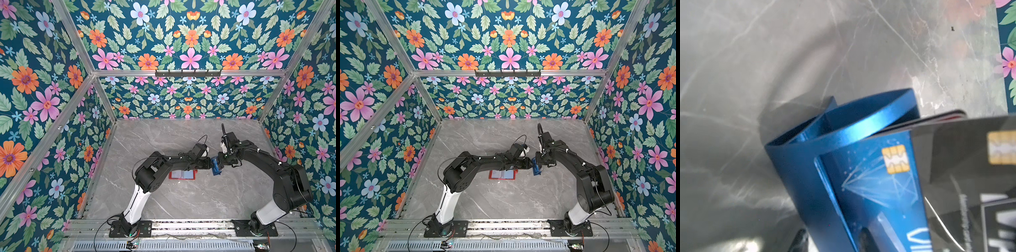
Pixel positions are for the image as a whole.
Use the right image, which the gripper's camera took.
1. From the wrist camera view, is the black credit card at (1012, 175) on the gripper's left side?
No
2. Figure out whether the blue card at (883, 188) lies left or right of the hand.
Right
